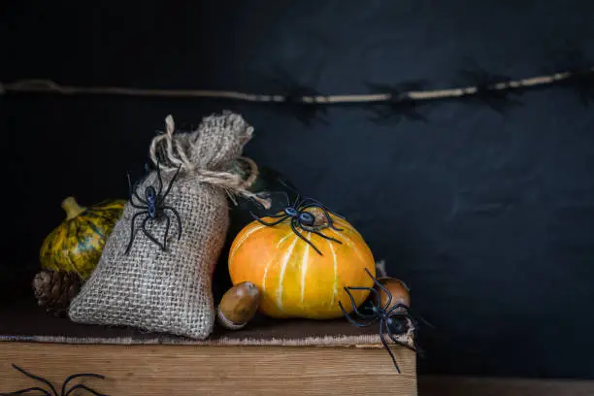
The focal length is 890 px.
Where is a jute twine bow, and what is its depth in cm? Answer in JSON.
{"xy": [198, 172], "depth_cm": 50.7}
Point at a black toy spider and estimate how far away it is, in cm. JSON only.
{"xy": [384, 316], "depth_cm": 45.8}
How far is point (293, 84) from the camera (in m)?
0.635
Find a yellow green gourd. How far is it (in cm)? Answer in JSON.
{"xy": [80, 237], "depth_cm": 51.6}
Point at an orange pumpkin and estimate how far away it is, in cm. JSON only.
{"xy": [303, 267], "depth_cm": 46.3}
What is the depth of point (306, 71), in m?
0.635
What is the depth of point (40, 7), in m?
0.631
